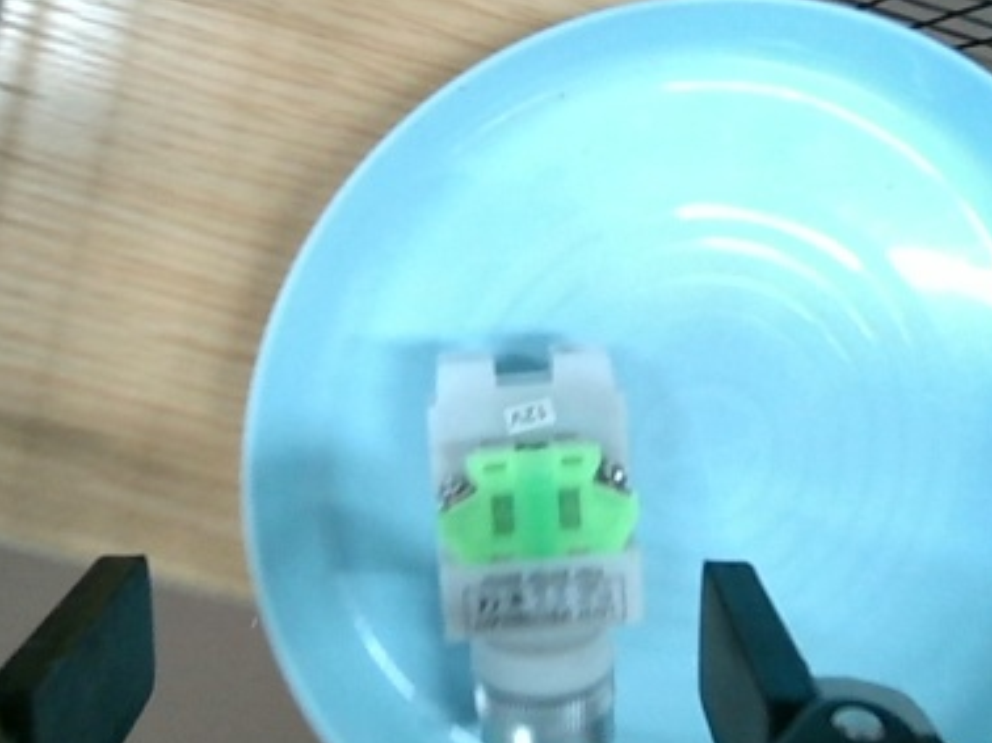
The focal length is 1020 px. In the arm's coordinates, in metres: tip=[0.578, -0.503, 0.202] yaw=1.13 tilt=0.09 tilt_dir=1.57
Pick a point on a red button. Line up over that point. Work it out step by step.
Red button: at (534, 584)
Where the gripper would land: (421, 534)
Offset right in the image ≈ 0.020 m
Offset up in the image ≈ 0.000 m
Image right, in the arm's axes = (cos(yaw), sin(yaw)) = (cos(1.13), sin(1.13)) = (0.427, 0.904)
Image up, in the arm's axes = (-sin(yaw), cos(yaw)) = (-0.904, 0.427)
Move = offset right × image right + offset up × image up = 0.020 × (0.427, 0.904) + 0.000 × (-0.904, 0.427) = (0.009, 0.018) m
Target = tip + move = (0.578, -0.503) + (0.009, 0.018) = (0.587, -0.485) m
Length of the move = √(0.009² + 0.018²) = 0.02012 m
Lined up to begin with (within 0.02 m)? 0.02012 ≥ 0.02, so no
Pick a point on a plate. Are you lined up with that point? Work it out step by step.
Plate: at (898, 389)
Where the gripper would land: (421, 534)
Offset right in the image ≈ 0.100 m
Offset up in the image ≈ 0.027 m
Image right, in the arm's axes = (cos(yaw), sin(yaw)) = (cos(1.13), sin(1.13)) = (0.427, 0.904)
Image up, in the arm's axes = (-sin(yaw), cos(yaw)) = (-0.904, 0.427)
Move = offset right × image right + offset up × image up = 0.100 × (0.427, 0.904) + 0.027 × (-0.904, 0.427) = (0.018, 0.102) m
Target = tip + move = (0.578, -0.503) + (0.018, 0.102) = (0.596, -0.401) m
Length of the move = √(0.018² + 0.102²) = 0.104 m
Lined up (within 0.02 m)? 0.104 ≥ 0.02, so no
